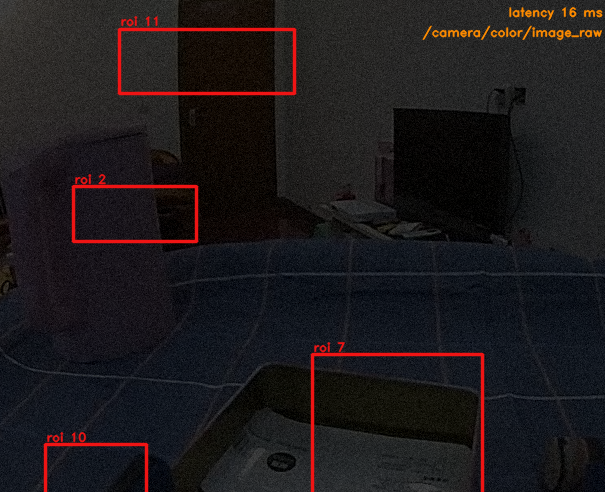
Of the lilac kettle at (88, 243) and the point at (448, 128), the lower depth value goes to the lilac kettle at (88, 243).
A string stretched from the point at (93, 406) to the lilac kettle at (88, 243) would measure 5.6 in.
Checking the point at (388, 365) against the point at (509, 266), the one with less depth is the point at (388, 365).
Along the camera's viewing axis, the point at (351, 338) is 17.9 in out.
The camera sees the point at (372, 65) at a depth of 107.9 in.
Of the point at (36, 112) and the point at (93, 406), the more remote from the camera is the point at (36, 112).
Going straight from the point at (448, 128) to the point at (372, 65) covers 42.0 in.
